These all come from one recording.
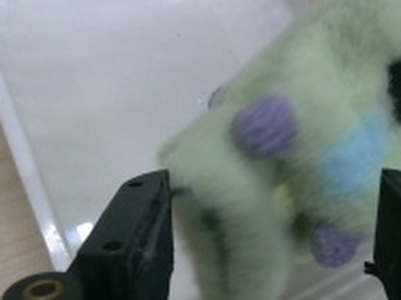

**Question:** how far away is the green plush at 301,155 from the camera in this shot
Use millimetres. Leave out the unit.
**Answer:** 139

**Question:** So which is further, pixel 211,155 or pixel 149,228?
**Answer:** pixel 211,155

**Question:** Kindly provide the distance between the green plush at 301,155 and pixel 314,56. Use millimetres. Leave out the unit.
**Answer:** 30

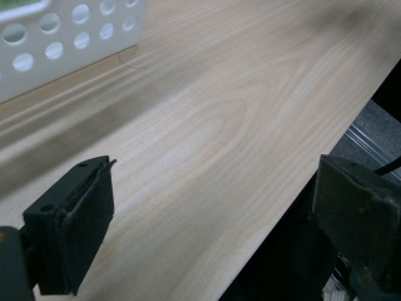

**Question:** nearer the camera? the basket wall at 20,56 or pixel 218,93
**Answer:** basket wall at 20,56

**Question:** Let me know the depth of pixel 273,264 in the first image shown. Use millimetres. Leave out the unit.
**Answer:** 144

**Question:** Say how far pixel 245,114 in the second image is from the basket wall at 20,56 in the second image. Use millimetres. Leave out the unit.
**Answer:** 123

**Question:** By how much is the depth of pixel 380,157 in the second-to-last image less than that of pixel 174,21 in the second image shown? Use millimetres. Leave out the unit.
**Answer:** 57

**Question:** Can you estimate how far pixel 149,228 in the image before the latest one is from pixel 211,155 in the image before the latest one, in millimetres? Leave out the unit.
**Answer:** 58

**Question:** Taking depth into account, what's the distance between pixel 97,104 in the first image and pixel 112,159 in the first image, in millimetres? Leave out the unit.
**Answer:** 32

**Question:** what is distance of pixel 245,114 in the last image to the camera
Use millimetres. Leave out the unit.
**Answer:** 174

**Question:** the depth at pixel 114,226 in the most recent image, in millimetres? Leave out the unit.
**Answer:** 118

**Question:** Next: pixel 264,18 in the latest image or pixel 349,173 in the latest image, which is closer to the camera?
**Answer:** pixel 349,173 in the latest image

